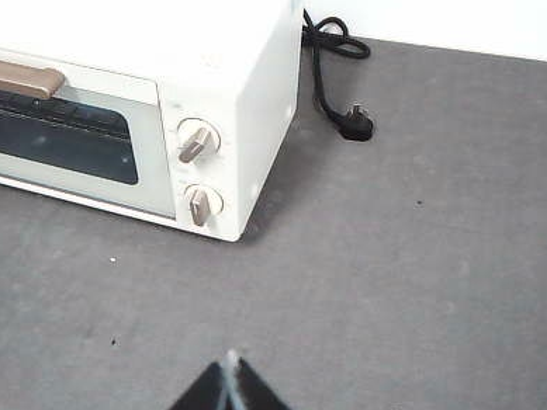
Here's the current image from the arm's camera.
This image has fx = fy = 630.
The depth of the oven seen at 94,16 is 0.52 m.
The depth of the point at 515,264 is 0.63 m.
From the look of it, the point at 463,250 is 0.64 m from the camera.
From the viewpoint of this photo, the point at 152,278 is 0.60 m away.
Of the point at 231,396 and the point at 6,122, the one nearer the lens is the point at 231,396.
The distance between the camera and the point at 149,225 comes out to 0.64 m.
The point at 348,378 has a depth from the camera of 0.54 m.
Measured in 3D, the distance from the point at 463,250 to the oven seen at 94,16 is 0.40 m.
